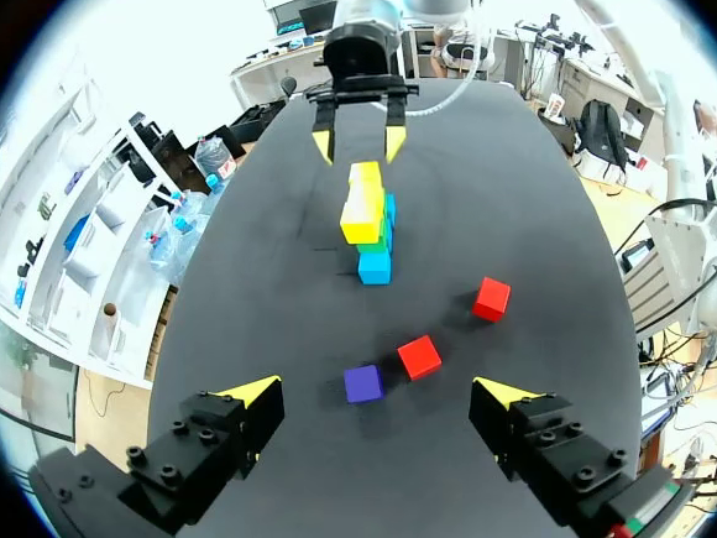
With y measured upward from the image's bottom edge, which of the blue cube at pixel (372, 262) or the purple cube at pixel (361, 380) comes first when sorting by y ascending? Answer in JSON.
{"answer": "the purple cube"}
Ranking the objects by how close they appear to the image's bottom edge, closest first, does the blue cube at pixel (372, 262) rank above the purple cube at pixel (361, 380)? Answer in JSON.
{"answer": "no"}
